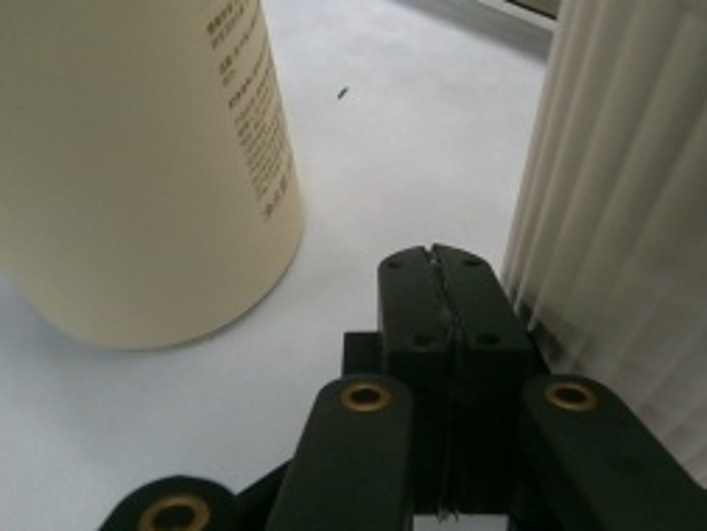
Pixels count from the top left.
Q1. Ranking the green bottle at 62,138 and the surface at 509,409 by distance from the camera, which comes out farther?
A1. The green bottle at 62,138.

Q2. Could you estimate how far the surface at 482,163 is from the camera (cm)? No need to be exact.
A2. 19cm.

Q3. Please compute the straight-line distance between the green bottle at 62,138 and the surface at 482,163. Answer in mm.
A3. 122mm.

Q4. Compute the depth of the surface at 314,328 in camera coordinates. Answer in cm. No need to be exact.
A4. 16cm.

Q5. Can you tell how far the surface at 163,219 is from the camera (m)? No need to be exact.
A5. 0.12m.

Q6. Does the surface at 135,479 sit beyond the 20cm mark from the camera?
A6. Nope.

